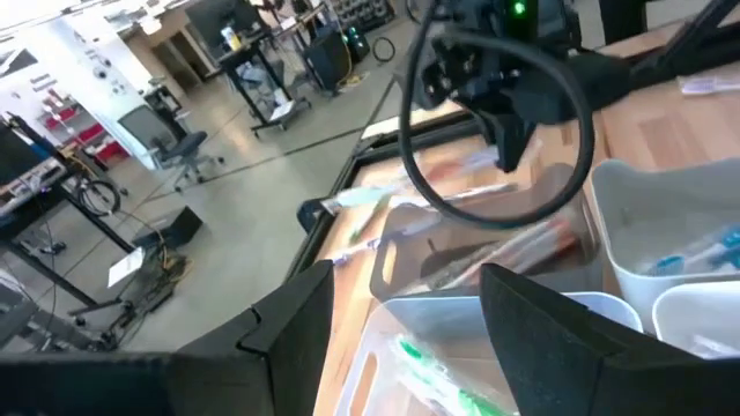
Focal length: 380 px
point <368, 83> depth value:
416 centimeters
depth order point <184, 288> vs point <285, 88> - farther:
Point <285, 88>
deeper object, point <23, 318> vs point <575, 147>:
Point <23, 318>
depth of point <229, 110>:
534 centimeters
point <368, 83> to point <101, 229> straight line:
288 centimeters
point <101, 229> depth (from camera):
292 centimeters
